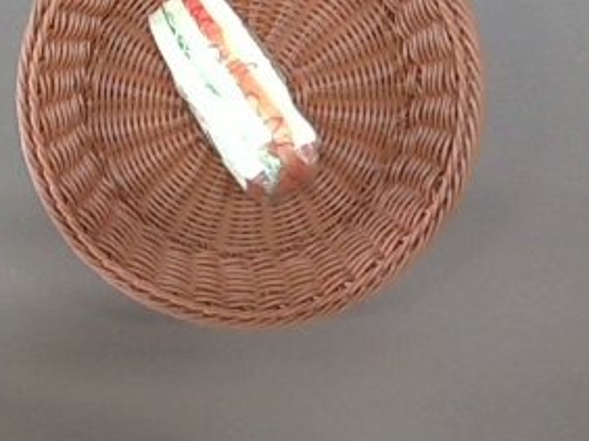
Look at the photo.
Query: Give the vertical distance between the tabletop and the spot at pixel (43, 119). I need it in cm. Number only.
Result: 4.8
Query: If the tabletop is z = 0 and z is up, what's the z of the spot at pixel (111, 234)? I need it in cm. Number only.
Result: 3.5
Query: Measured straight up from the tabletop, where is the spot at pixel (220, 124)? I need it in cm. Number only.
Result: 10.8
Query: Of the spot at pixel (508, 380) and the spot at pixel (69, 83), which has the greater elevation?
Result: spot at pixel (69, 83)
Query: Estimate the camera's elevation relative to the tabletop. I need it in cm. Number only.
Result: 56.7
